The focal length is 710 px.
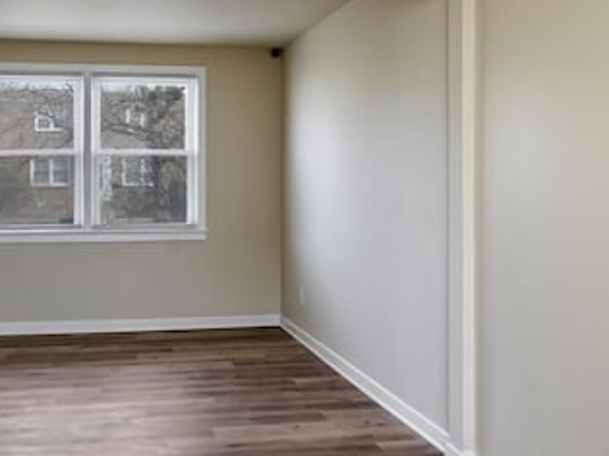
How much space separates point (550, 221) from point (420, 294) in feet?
3.68

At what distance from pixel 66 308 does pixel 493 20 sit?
4366 millimetres

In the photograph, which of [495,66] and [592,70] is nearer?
[592,70]

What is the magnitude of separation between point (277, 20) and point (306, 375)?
98.6 inches

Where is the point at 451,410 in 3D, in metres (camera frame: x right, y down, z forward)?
(0.67, 0.83, 3.37)

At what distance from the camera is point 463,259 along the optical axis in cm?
323

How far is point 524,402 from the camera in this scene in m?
2.90

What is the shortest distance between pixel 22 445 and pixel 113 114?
330cm

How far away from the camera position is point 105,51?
590 centimetres

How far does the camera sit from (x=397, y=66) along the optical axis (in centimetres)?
392

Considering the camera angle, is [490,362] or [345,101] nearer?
[490,362]

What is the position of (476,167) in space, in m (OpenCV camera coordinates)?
(0.74, -0.27, 3.18)

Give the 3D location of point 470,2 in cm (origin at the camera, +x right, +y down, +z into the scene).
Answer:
(72, -99, 317)

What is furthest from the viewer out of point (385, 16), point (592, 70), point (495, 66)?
point (385, 16)

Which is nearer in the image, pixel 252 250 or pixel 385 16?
pixel 385 16

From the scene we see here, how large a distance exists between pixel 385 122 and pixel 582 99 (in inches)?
65.5

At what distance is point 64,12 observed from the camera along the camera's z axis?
4.75 meters

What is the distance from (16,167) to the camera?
5.84 m

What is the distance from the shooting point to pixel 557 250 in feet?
8.70

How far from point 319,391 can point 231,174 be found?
2.44m

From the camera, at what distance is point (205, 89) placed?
615cm

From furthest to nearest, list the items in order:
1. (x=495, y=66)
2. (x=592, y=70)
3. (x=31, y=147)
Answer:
(x=31, y=147) → (x=495, y=66) → (x=592, y=70)

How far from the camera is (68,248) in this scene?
5.95 meters
